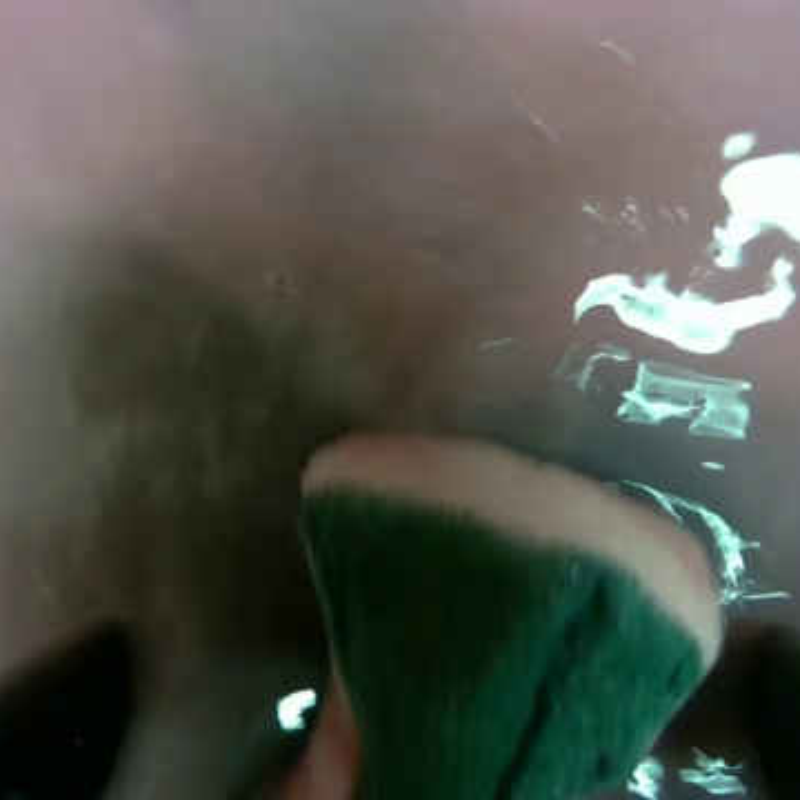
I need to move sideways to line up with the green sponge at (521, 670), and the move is 0.4 inches to the right.
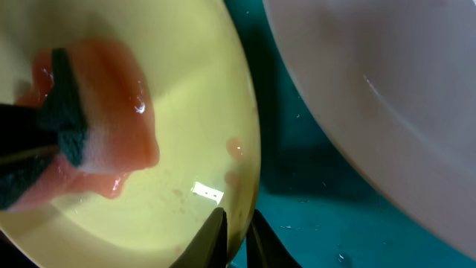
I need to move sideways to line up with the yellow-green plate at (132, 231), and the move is 2.3 inches to the left.
